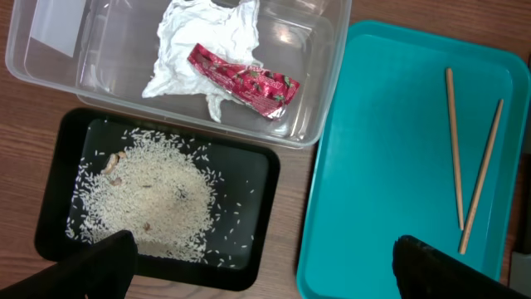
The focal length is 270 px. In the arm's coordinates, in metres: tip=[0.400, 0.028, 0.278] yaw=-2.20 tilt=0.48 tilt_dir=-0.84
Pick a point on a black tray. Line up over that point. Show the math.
Black tray: at (247, 163)
Where the gripper would land: (244, 177)
Gap right in the image ≈ 0.004 m
Gap up in the image ≈ 0.019 m
Image right, in the arm's axes = (cos(yaw), sin(yaw)) = (cos(-2.20), sin(-2.20)) = (-0.589, -0.808)
Image up, in the arm's axes = (-sin(yaw), cos(yaw)) = (0.808, -0.589)
Move = gap right · image right + gap up · image up = 0.004 · (-0.589, -0.808) + 0.019 · (0.808, -0.589) = (0.013, -0.014) m
Goal = tip + move = (0.400, 0.028) + (0.013, -0.014) = (0.413, 0.014) m
Distance to move = √(0.013² + (-0.014)²) = 0.019 m
Lined up before moving (within 0.02 m)? 0.019 < 0.02, so yes
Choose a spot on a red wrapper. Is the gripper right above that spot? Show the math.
Red wrapper: at (266, 90)
Where the gripper would land: (244, 177)
Gap right in the image ≈ 0.026 m
Gap up in the image ≈ 0.112 m
Image right, in the arm's axes = (cos(yaw), sin(yaw)) = (cos(-2.20), sin(-2.20)) = (-0.589, -0.808)
Image up, in the arm's axes = (-sin(yaw), cos(yaw)) = (0.808, -0.589)
Move = gap right · image right + gap up · image up = 0.026 · (-0.589, -0.808) + 0.112 · (0.808, -0.589) = (0.075, -0.087) m
Goal = tip + move = (0.400, 0.028) + (0.075, -0.087) = (0.475, -0.059) m
Distance to move = √(0.075² + (-0.087)²) = 0.115 m
Lined up (within 0.02 m)? 0.115 ≥ 0.02, so no
